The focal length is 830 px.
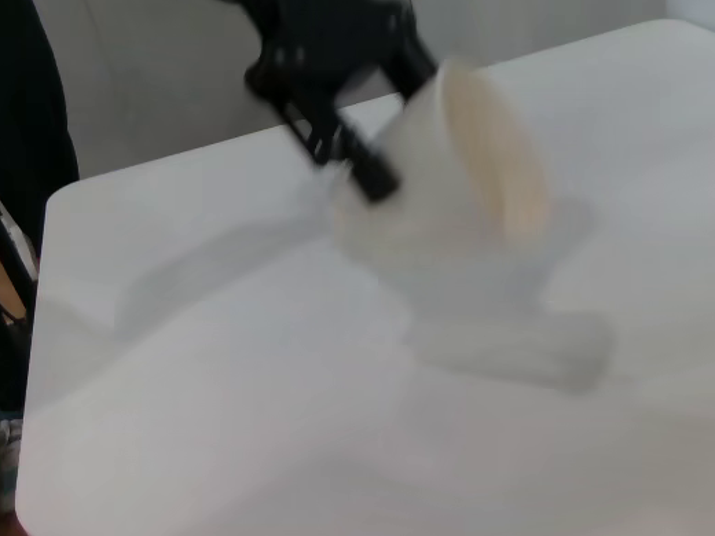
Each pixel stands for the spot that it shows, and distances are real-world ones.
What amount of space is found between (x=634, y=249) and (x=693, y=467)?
16.6cm

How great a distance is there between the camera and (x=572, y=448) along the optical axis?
359 mm

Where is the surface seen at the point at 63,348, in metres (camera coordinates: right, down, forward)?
(-0.169, 0.047, 0.489)

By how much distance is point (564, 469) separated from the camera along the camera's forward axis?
35.0 centimetres

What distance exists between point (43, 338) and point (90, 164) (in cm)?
150.3

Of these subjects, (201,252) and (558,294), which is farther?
(201,252)

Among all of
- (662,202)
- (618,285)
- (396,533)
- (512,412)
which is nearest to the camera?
(396,533)

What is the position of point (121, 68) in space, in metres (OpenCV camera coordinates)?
(-0.503, -0.428, 1.822)

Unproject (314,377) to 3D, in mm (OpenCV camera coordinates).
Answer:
(-22, 56, 429)

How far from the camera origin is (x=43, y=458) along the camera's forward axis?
1.358 ft

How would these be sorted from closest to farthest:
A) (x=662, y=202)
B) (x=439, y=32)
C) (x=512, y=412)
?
(x=512, y=412), (x=662, y=202), (x=439, y=32)

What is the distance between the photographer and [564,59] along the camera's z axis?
737mm

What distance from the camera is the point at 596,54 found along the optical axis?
28.91 inches

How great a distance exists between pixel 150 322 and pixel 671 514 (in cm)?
30.8

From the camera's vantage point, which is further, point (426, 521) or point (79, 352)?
point (79, 352)

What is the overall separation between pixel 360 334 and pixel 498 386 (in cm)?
8.7

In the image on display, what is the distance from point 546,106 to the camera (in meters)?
0.66

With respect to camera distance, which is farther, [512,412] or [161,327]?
[161,327]

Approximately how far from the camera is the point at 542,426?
373 millimetres

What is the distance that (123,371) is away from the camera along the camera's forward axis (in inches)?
18.17

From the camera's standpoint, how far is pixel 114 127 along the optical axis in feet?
6.19

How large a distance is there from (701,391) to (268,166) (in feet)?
1.25

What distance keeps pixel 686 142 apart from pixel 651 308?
0.639 ft
